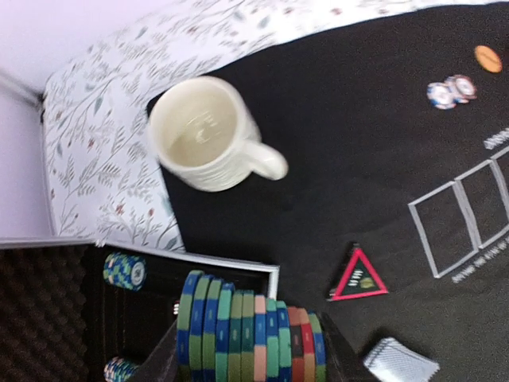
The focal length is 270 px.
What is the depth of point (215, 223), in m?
0.300
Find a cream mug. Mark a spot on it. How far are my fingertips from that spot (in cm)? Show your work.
Where the fingertips would meet: at (253, 324), depth ~ 9.4 cm
Cream mug: at (203, 133), depth ~ 25.5 cm
Forward = object depth - fingertip depth = 25.5 - 9.4 = 16.1 cm
Right of the fingertips ~ -4.7 cm
Down from the fingertips ~ -10.4 cm
Distance = sqrt(forward**2 + right**2 + down**2) = sqrt(16.1**2 + (-4.7)**2 + (-10.4)**2) = 19.7 cm
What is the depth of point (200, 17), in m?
0.351
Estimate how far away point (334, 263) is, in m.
0.276
